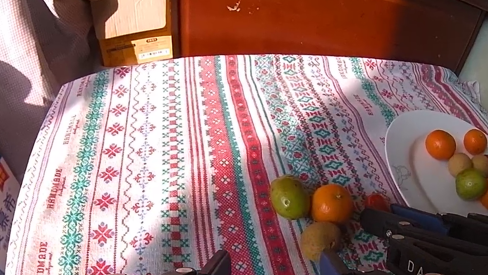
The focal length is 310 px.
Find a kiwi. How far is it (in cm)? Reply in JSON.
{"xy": [319, 240], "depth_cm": 19.6}
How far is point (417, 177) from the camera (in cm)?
27.1
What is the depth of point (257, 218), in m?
0.23
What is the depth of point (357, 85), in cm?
35.8
